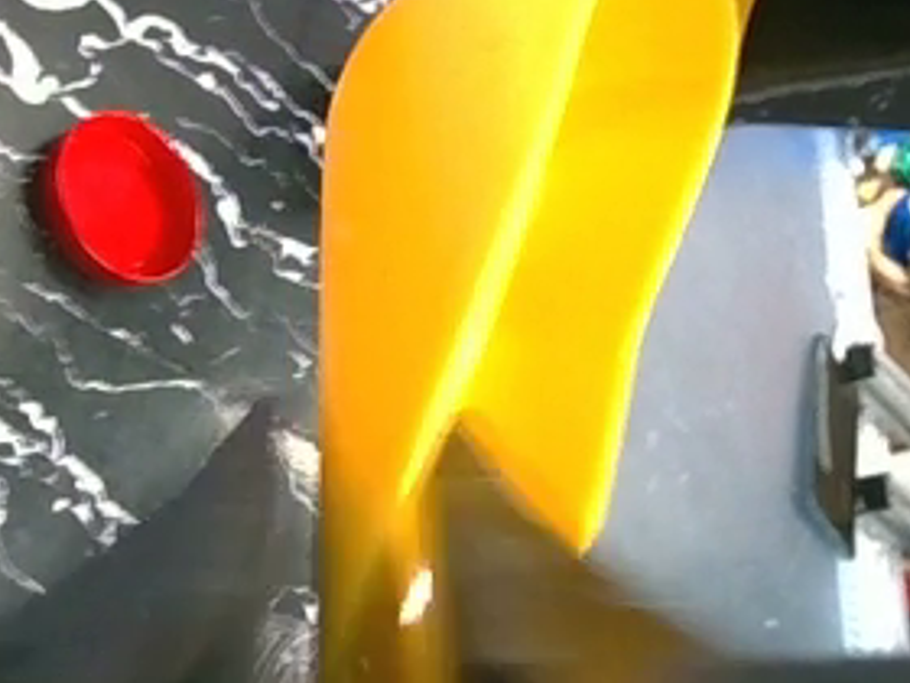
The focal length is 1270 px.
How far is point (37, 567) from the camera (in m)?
0.404
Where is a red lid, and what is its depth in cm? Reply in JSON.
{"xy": [121, 193], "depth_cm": 47.0}
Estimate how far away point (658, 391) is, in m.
0.756
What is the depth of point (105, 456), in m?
0.437
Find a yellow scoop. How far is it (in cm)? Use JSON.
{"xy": [524, 115], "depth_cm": 13.0}
